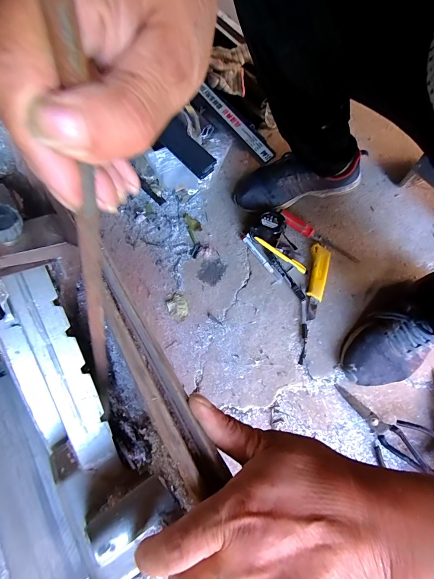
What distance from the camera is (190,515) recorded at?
18.0cm

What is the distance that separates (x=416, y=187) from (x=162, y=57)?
2.486ft

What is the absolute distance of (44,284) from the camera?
22.4 cm

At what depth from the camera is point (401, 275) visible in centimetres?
62.6

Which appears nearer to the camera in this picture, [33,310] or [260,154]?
[33,310]

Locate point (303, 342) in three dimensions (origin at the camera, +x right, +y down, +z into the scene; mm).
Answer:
(170, 105, 587)

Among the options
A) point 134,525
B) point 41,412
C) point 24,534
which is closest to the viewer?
point 134,525

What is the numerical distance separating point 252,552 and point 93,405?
5.68 inches

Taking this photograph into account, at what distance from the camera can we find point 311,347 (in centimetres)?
58.4

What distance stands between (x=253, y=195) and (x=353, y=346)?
37.2 cm

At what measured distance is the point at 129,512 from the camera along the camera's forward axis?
21.0cm

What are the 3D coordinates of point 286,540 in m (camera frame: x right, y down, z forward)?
(0.039, 0.140, 0.167)

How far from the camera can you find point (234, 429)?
0.214 meters

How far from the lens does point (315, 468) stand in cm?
19.3

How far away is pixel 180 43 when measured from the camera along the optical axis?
0.404 feet

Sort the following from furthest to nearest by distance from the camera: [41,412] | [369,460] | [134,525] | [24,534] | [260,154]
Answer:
[260,154] > [369,460] > [24,534] > [41,412] > [134,525]

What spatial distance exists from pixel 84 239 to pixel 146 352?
11.2cm

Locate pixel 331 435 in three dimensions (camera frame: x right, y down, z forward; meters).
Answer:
(0.206, 0.262, 0.537)

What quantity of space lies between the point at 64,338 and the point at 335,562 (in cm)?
22.0

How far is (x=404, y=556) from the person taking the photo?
16.6cm

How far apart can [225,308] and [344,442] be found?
0.324 m

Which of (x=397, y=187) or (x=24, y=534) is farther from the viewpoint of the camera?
(x=397, y=187)

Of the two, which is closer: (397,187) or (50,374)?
(50,374)
